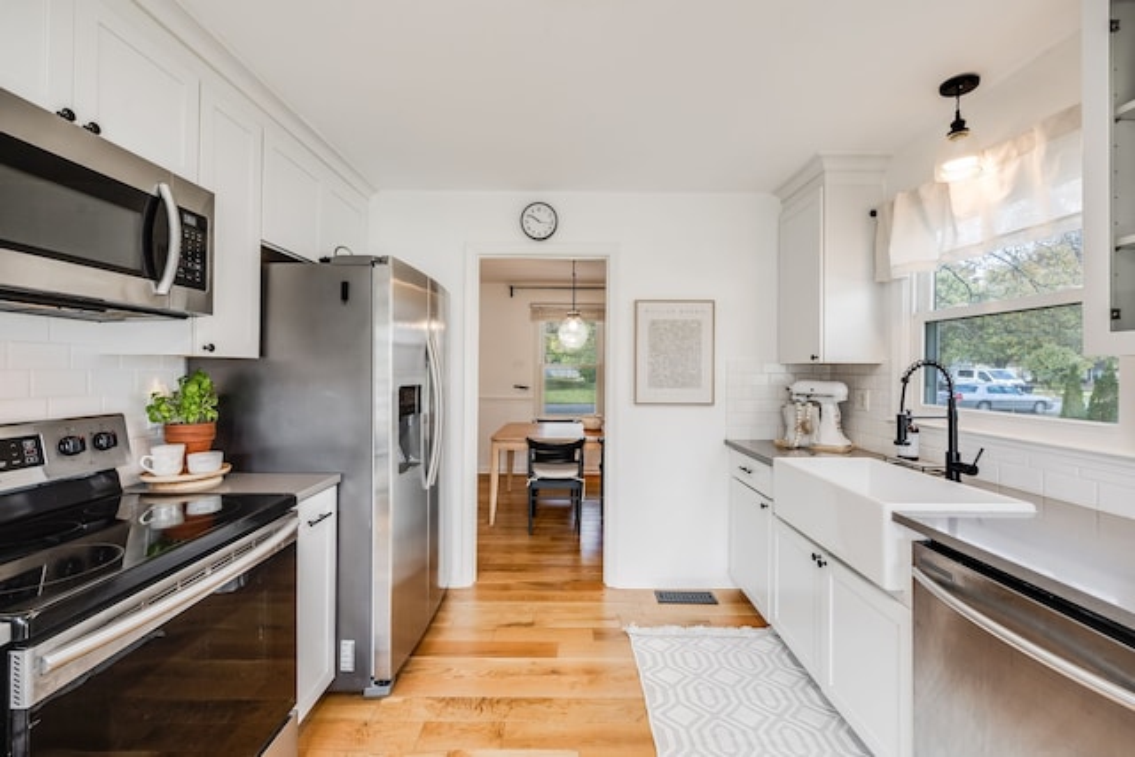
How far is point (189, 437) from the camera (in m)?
1.787
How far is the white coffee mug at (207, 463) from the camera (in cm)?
174.5
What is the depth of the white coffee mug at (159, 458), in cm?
166.7
